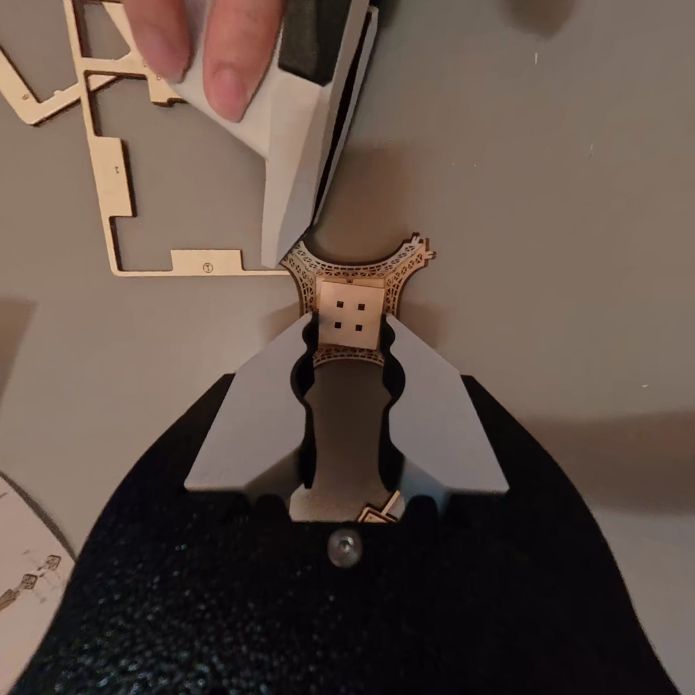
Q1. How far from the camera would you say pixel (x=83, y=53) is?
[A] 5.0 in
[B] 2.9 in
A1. [A] 5.0 in

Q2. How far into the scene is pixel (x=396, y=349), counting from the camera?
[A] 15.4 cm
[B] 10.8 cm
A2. [B] 10.8 cm

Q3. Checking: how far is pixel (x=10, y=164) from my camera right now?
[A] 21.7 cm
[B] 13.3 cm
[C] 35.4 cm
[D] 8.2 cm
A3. [B] 13.3 cm

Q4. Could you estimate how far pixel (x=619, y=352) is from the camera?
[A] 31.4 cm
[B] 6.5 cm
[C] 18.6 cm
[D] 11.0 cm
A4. [C] 18.6 cm

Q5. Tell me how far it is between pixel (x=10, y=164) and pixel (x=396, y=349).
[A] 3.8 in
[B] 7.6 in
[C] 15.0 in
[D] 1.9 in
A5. [B] 7.6 in

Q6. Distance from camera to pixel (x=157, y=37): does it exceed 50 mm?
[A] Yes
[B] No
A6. [A] Yes

